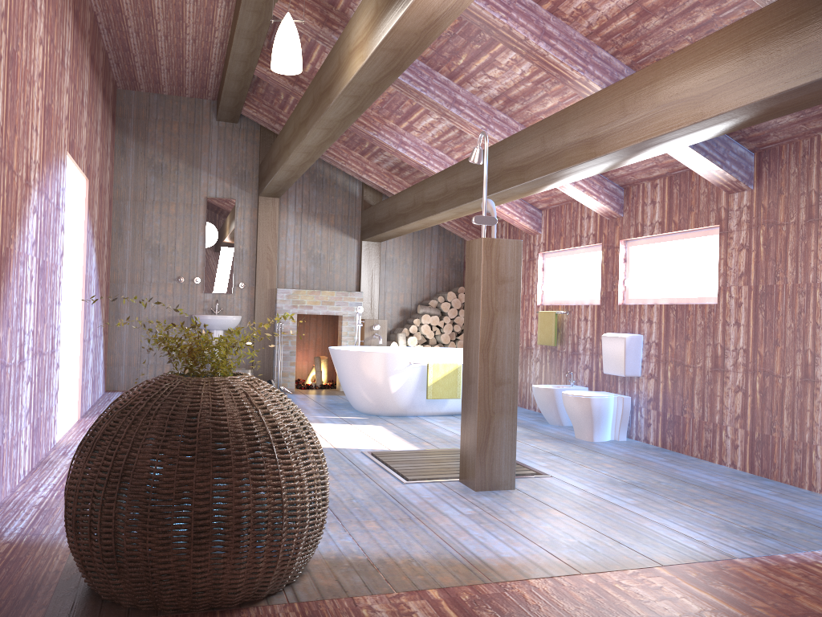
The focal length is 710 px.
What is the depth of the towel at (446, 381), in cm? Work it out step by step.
Edges: (444, 363), (444, 399)
Physical size ≈ 35.3 cm
Size in pixels = 399 − 363 = 36 px
Distance = focal length × physical size / size in pixels = 710 × 35.3 / 36 = 696.2 cm
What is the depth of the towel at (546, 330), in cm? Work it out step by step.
Edges: (548, 311), (547, 345)
Physical size ≈ 36.2 cm
Size in pixels = √((548 − 547)² + (345 − 311)²) = 34 px
Distance = focal length × physical size / size in pixels = 710 × 36.2 / 34 = 755.9 cm
